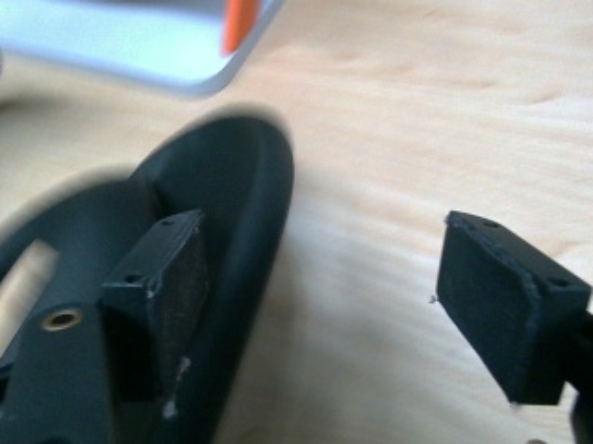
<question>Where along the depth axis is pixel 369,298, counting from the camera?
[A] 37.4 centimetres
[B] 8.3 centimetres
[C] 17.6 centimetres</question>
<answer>C</answer>
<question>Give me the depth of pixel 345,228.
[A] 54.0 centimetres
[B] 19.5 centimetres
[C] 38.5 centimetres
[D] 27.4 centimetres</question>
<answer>B</answer>
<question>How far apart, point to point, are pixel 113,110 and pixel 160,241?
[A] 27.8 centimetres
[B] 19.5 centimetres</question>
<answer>B</answer>
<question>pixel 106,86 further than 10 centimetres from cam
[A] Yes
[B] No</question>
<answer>A</answer>
